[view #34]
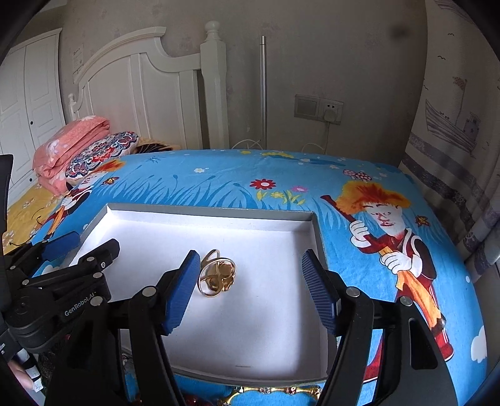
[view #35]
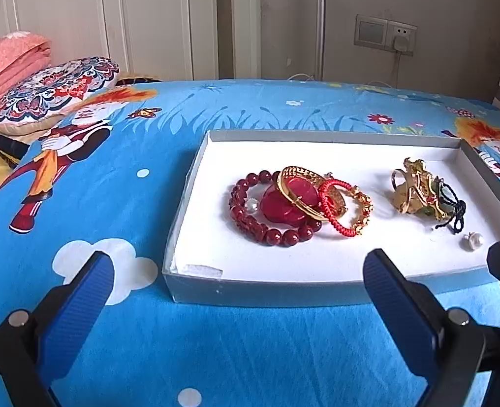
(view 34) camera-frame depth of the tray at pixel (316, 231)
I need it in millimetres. approx. 194 mm
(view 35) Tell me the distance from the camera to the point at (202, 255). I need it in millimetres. approx. 212 mm
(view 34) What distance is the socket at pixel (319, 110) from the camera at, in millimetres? approx. 599 mm
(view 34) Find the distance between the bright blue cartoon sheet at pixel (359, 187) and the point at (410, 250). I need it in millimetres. approx. 151 mm
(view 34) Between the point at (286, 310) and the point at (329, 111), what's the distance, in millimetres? approx. 660 mm
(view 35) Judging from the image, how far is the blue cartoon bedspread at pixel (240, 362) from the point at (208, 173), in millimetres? approx. 165 mm
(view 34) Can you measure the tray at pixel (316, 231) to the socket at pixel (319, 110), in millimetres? approx. 578 mm
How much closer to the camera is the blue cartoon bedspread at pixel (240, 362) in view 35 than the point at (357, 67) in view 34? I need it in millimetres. 296 mm
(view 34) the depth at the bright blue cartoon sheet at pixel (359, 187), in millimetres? approx. 306 mm
